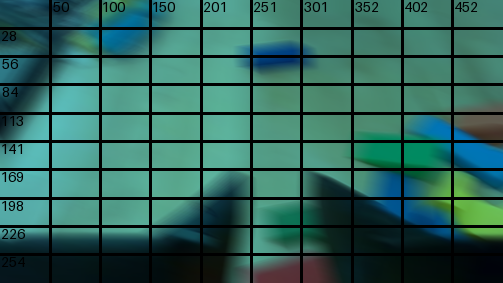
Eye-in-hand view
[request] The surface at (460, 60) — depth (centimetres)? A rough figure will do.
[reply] 27
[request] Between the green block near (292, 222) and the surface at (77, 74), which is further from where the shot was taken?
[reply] surface at (77, 74)
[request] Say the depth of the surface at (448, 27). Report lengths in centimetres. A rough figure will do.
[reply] 30
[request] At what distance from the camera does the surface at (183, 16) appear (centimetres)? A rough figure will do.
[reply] 40
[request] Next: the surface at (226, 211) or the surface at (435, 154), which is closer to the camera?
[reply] surface at (226, 211)
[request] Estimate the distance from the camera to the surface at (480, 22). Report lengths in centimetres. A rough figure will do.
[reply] 30
